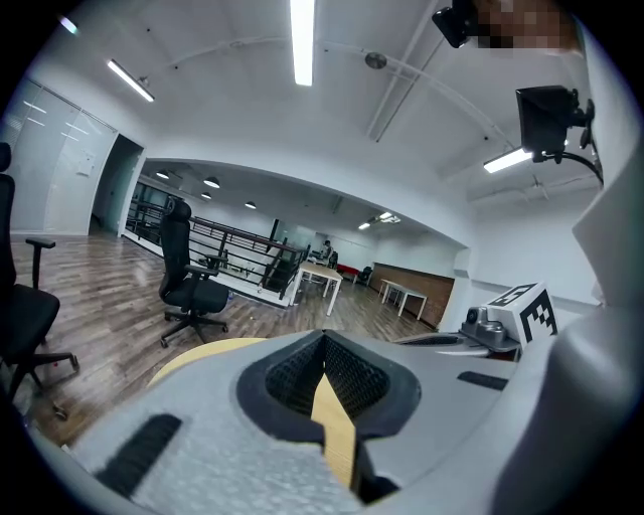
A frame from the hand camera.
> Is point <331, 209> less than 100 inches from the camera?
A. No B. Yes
A.
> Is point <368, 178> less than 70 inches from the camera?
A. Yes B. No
B.
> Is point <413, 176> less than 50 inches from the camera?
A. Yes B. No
B.
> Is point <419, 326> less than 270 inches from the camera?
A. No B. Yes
B.
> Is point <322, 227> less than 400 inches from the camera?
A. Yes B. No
A.
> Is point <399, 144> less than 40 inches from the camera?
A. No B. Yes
A.
